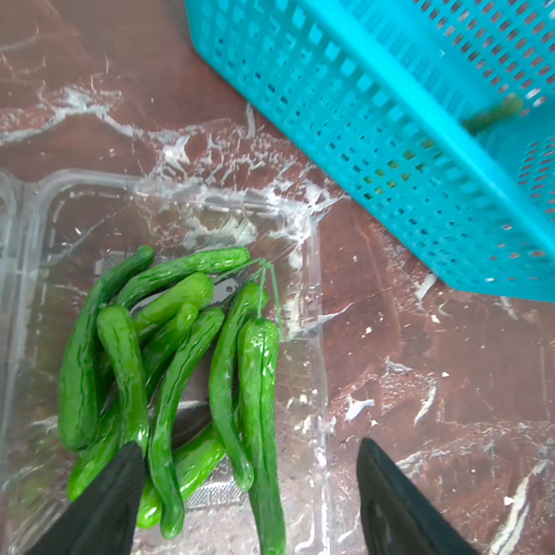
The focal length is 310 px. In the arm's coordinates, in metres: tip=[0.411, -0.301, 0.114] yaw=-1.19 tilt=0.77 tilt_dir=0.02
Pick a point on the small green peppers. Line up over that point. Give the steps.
Small green peppers: at (171, 360)
Going straight down, the gripper lands at: (195, 406)
Error right in the picture ≈ -0.017 m
Error up in the picture ≈ 0.025 m
Picture right, in the arm's axes = (cos(yaw), sin(yaw)) = (cos(-1.19), sin(-1.19)) = (0.372, -0.928)
Picture up, in the arm's axes = (-sin(yaw), cos(yaw)) = (0.928, 0.372)
Move = error right × picture right + error up × picture up = -0.017 × (0.372, -0.928) + 0.025 × (0.928, 0.372) = (0.017, 0.025) m
Target = tip + move = (0.411, -0.301) + (0.017, 0.025) = (0.428, -0.276) m
Length of the move = √(0.017² + 0.025²) = 0.030 m
Lined up already (within 0.02 m)? 0.030 ≥ 0.02, so no
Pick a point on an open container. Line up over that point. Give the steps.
Open container: at (142, 225)
Going straight down, the gripper lands at: (195, 406)
Error right in the picture ≈ -0.037 m
Error up in the picture ≈ 0.101 m
Picture right, in the arm's axes = (cos(yaw), sin(yaw)) = (cos(-1.19), sin(-1.19)) = (0.372, -0.928)
Picture up, in the arm's axes = (-sin(yaw), cos(yaw)) = (0.928, 0.372)
Move = error right × picture right + error up × picture up = -0.037 × (0.372, -0.928) + 0.101 × (0.928, 0.372) = (0.080, 0.072) m
Target = tip + move = (0.411, -0.301) + (0.080, 0.072) = (0.491, -0.229) m
Length of the move = √(0.080² + 0.072²) = 0.108 m
Lined up already (within 0.02 m)? 0.108 ≥ 0.02, so no
